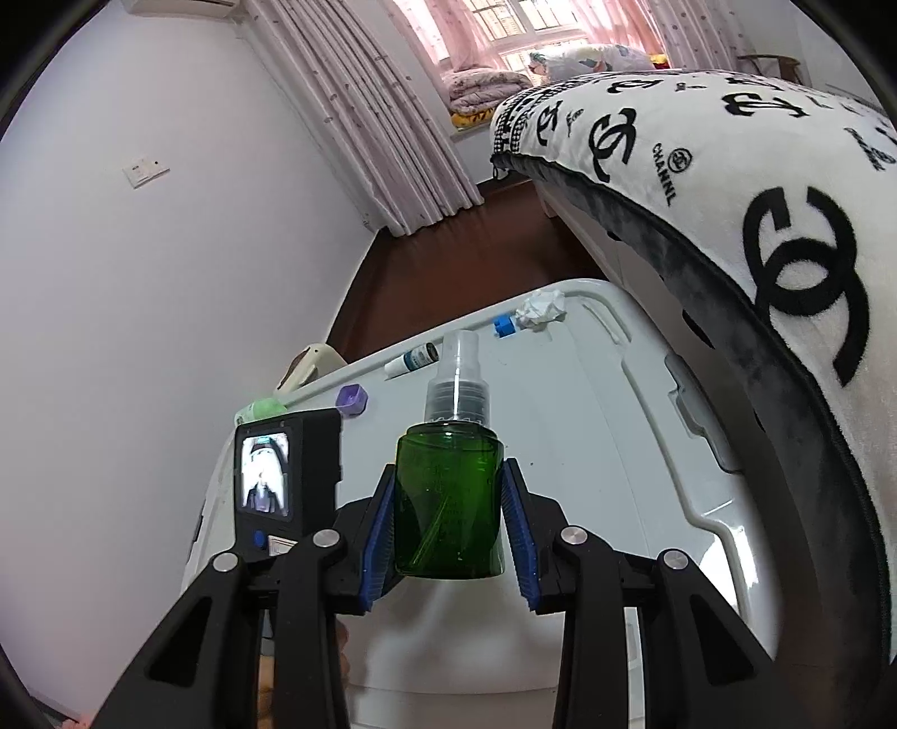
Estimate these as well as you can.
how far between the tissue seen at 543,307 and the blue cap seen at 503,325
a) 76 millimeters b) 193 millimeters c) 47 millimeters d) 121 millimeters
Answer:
c
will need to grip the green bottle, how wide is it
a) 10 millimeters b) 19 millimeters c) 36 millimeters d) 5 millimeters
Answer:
c
